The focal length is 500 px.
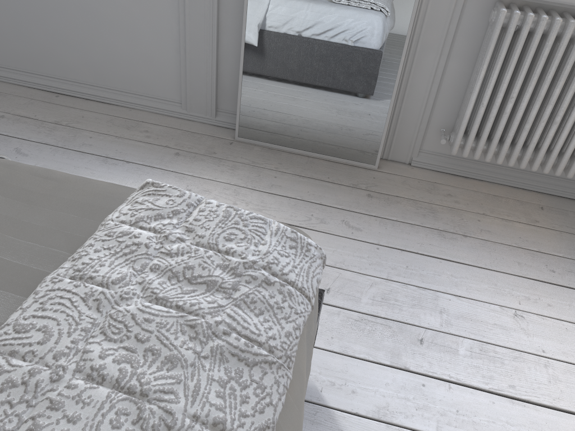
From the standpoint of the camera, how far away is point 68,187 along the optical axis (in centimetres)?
101

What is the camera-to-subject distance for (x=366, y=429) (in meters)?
1.23

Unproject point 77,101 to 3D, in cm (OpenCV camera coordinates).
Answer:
(-104, -55, 246)

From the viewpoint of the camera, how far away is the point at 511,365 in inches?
56.5

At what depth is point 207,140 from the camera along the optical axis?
2.28m

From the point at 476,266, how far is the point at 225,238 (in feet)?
4.01

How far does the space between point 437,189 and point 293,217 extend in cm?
69

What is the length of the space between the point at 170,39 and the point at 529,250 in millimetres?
1752

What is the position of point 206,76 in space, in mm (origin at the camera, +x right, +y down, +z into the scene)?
(-370, -630, 2286)

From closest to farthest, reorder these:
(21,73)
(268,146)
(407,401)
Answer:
(407,401), (268,146), (21,73)

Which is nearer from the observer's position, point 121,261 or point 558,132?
point 121,261

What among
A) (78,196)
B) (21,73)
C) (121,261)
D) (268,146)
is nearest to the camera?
(121,261)

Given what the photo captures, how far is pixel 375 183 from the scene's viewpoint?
214cm

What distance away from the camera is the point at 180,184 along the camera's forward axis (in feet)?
6.51

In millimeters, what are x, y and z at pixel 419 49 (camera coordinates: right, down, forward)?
(532, -663, 2003)

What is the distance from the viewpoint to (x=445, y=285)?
168cm

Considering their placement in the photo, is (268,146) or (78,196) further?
(268,146)

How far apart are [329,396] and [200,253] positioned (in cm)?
69

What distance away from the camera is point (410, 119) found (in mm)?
2180

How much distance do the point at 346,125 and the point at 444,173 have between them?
1.68ft

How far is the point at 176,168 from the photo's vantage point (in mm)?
2073

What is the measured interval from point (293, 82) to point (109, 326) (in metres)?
1.64

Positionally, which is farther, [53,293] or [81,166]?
[81,166]
